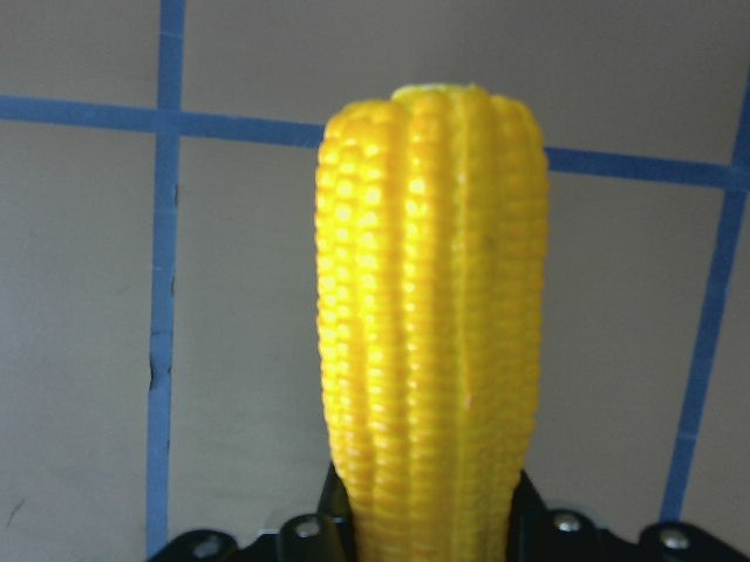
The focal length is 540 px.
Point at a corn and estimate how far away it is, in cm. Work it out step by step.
Position in the image: (434, 305)
Endpoints: (316, 323), (541, 323)
Size in the image = 541 - 316 = 225 px
Physical size ≈ 4.8 cm
Depth = focal length · physical size / size in the image = 540 · 4.8 / 225 = 11.5 cm
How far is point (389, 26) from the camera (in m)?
0.217
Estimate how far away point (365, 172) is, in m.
0.104
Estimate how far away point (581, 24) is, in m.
0.216
